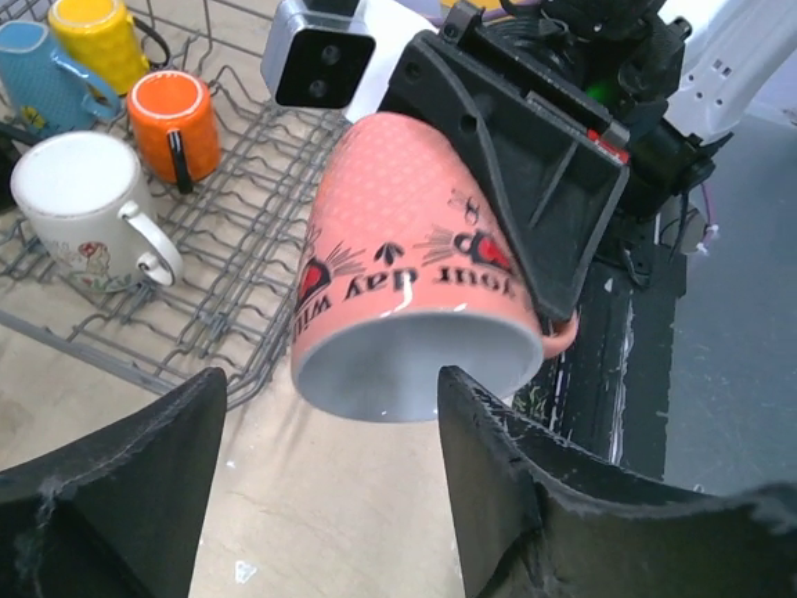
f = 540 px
Measured left/right from the fingertips, the pink ceramic mug seen at (411, 284) sits twenty millimetres to the right.
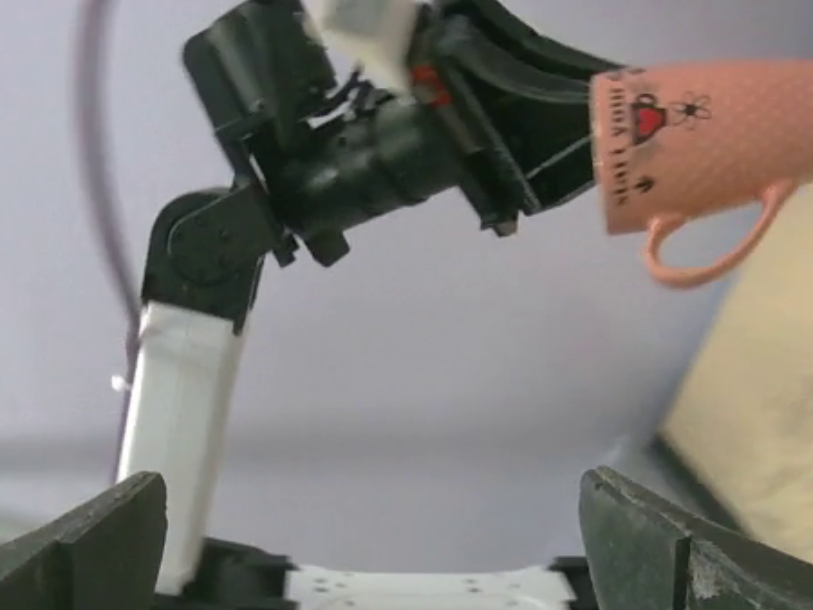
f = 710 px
Measured left/right from the fingertips, the orange mug seen at (696, 139) sits one hundred twenty-six millimetres to the right.
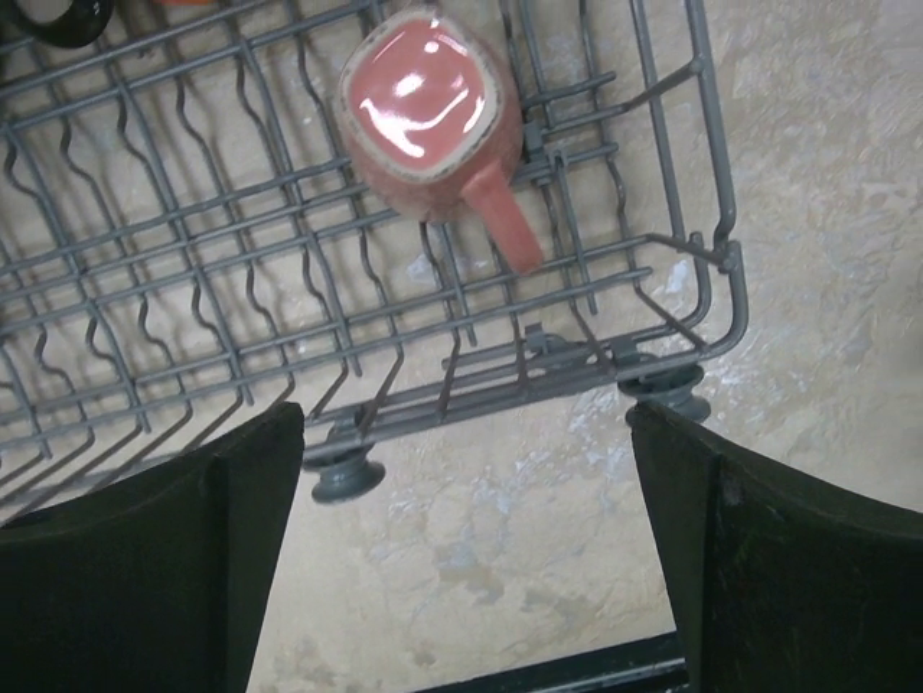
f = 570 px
Measured left/right from the fingertips, the dish rack seen at (94, 412) sits two hundred one millimetres to the left.
